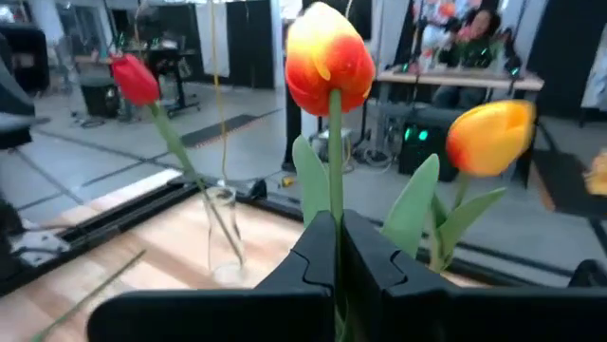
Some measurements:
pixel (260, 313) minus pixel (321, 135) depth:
-3.56 m
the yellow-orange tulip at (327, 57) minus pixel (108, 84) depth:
-4.37 m
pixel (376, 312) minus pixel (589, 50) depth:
-3.91 m
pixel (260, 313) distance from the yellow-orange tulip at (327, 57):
0.09 m
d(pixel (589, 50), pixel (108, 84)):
6.64 m
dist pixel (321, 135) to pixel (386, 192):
1.26 m
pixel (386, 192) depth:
2.61 m
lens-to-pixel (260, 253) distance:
0.53 m
